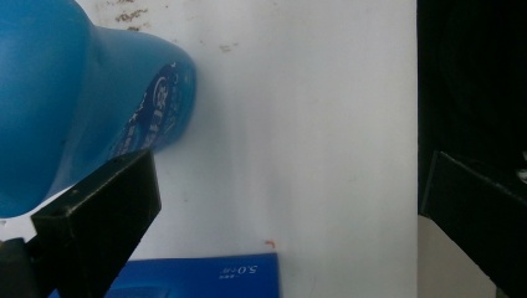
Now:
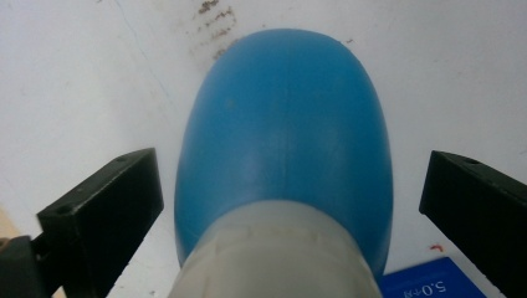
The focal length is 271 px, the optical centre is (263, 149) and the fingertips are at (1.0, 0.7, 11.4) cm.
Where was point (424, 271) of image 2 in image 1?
[252, 258]
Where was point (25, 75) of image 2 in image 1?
out of view
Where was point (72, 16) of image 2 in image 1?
out of view
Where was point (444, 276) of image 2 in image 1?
[262, 263]
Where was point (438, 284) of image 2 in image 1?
[252, 268]
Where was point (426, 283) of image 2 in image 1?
[245, 265]
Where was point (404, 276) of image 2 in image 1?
[235, 259]
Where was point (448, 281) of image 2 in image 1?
[261, 267]
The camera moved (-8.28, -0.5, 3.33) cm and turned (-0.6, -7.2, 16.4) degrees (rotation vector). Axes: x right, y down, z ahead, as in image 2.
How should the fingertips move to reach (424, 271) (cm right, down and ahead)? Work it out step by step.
Match in image 1: (252, 258)
Lens distortion: small
With the camera's turn undone = (252, 258) rotated by (0.6, 7.2, -16.4) degrees = (317, 250)
Shift in x = 317 - 424 = -107 px
Pixels from centre = 317 - 263 = 54 px
Depth = (focal length × move right - pixels from centre × move ahead) / shift = (271 × (-8.28) - 54 × 3.33) / (-107) = (-2243.88 - 179.82) / (-107) = -2423.7 / (-107) = 22.7 cm
Right of the camera ≈ 13.7 cm
Down from the camera ≈ 10.3 cm
Offset = (right, down, depth) - fingertips = (13.7, 10.3, 22.7) - (1.0, 0.7, 11.4) = (12.7, 9.6, 11.3) cm
Would closing now pinch that exact spot? no
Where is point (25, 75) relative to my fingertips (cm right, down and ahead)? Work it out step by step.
Match in image 1: out of view, so can't triangulate
Depth ≈ 22.3 cm
Right of the camera ≈ -19.8 cm
Down from the camera ≈ -6.2 cm
Offset = (right, down, depth) - fingertips = (-19.8, -6.2, 22.3) - (1.0, 0.7, 11.4) = (-20.8, -6.9, 10.9) cm
Would closing now pinch that exact spot? no
